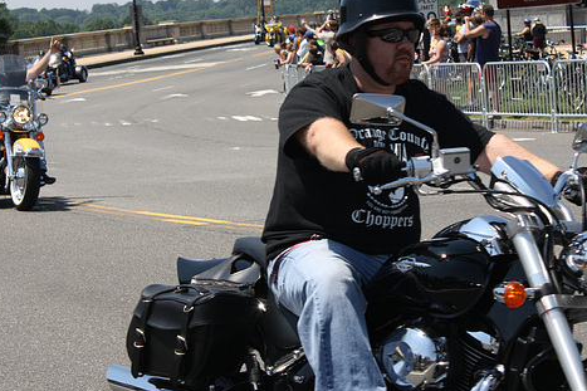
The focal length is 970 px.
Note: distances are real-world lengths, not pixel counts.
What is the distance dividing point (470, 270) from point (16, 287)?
18.0ft

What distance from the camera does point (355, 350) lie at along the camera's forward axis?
3.32 m

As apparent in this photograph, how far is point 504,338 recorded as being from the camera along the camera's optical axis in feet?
10.1

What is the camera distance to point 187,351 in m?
3.82

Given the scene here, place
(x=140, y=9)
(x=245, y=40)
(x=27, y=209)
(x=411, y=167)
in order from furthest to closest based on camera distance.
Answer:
(x=245, y=40)
(x=140, y=9)
(x=27, y=209)
(x=411, y=167)

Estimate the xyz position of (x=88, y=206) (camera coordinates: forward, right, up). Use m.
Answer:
(11.70, -2.46, -0.14)

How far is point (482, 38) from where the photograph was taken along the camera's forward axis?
18288 millimetres

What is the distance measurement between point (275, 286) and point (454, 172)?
1030 mm

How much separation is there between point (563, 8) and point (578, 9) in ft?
15.6

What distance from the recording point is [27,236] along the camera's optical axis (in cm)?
993

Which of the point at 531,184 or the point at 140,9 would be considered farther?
the point at 140,9

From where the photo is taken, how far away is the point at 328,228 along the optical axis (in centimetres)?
370

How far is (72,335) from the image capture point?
21.0ft

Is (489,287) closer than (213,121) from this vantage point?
Yes

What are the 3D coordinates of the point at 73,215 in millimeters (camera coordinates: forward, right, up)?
(11091, -2507, -229)

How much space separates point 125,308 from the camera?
6907 mm

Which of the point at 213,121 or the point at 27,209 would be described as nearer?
the point at 27,209

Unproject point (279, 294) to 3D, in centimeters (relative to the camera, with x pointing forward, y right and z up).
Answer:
(369, -5, -38)

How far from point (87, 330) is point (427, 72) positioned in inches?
534

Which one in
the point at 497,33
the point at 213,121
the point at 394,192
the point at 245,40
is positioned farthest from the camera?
the point at 245,40

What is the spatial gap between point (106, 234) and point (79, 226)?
66 cm

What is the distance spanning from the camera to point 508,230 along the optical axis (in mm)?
3049

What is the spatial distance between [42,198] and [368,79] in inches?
373
